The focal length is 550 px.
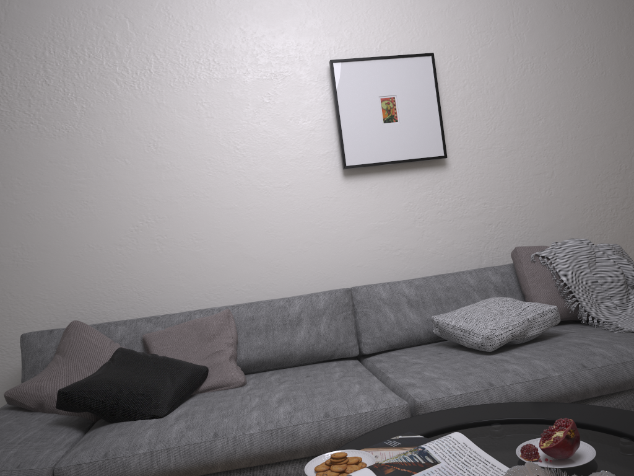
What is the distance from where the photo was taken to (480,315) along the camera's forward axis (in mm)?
2299

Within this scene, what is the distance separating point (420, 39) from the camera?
3034mm

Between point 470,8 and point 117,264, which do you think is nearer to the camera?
point 117,264

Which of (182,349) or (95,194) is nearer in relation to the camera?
(182,349)

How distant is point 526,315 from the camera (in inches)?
88.9

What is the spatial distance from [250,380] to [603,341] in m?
1.41

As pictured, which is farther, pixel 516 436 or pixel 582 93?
pixel 582 93

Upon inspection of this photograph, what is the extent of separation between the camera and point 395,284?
8.77 ft

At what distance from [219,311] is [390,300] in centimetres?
80

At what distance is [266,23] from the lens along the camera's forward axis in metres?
2.89

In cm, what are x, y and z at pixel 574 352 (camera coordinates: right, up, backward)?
(87, -42, -203)

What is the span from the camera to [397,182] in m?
2.99

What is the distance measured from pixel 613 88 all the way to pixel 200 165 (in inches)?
95.2

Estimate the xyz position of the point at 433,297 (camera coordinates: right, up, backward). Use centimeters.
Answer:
(45, -29, -265)

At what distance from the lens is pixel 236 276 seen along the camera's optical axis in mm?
2828

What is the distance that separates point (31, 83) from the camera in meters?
2.68

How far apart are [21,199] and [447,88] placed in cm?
227

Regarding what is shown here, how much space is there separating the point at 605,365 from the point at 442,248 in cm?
123

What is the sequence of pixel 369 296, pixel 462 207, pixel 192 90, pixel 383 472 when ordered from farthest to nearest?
pixel 462 207
pixel 192 90
pixel 369 296
pixel 383 472

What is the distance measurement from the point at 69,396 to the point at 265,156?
1482mm

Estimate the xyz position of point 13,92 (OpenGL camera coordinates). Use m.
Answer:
(-1.58, 0.71, -2.66)

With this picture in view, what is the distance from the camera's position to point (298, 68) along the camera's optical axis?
2911 mm

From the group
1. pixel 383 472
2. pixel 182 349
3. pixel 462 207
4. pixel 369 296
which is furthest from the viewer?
pixel 462 207
